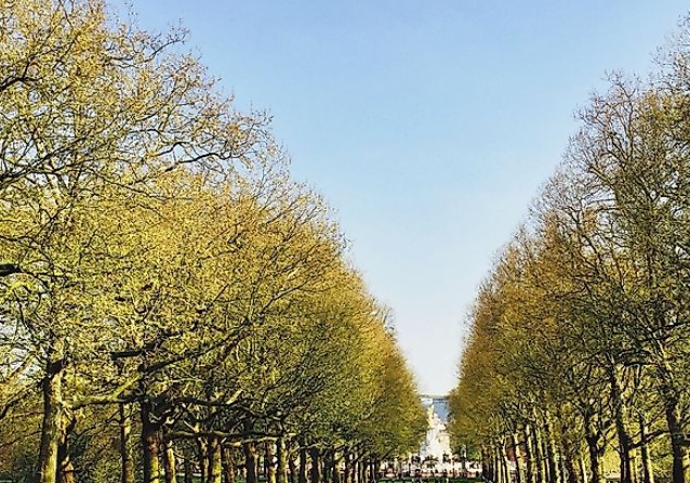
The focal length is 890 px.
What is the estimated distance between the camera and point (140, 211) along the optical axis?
25157mm

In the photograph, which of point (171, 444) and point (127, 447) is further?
point (171, 444)

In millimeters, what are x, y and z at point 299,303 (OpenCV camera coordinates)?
(-2295, 3151, 44633)

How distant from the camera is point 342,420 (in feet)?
187

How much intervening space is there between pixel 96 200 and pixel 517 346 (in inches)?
1288

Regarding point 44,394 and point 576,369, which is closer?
point 44,394

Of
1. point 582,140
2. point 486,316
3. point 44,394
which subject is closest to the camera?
point 44,394

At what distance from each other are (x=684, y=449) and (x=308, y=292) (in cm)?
2012

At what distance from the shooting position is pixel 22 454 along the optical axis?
72.8 metres

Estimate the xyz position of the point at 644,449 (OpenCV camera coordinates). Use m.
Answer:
(16.42, 11.43, 47.38)

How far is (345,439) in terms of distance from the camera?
69.7 metres

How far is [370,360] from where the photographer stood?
6028 cm

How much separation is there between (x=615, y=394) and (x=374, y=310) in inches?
1299

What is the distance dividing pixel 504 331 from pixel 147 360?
23706 millimetres

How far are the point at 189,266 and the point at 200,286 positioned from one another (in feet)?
5.08

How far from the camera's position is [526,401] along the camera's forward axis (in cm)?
5715

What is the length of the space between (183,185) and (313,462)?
46406mm

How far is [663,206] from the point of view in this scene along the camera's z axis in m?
28.5

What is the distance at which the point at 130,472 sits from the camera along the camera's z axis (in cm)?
4373

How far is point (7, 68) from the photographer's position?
18324mm

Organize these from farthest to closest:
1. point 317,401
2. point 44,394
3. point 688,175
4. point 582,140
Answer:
point 317,401, point 582,140, point 44,394, point 688,175

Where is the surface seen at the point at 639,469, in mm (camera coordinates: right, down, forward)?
(20475, 15815, 59893)

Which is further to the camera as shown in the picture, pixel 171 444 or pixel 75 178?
pixel 171 444
